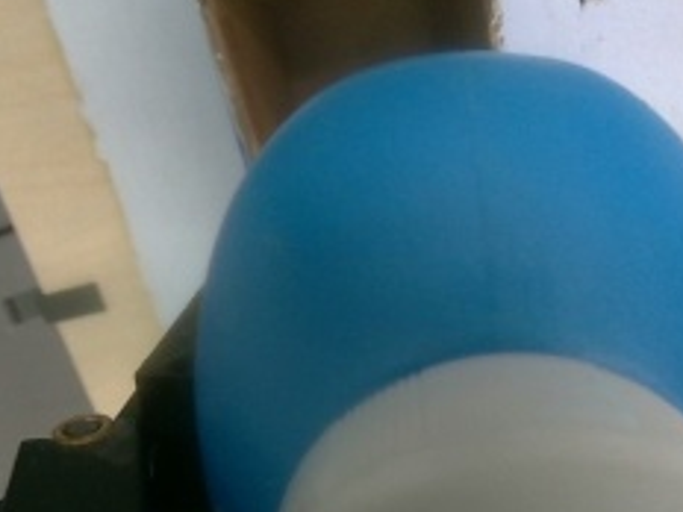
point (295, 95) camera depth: 37.9 centimeters
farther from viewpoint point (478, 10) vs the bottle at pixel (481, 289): point (478, 10)
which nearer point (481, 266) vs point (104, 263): point (481, 266)
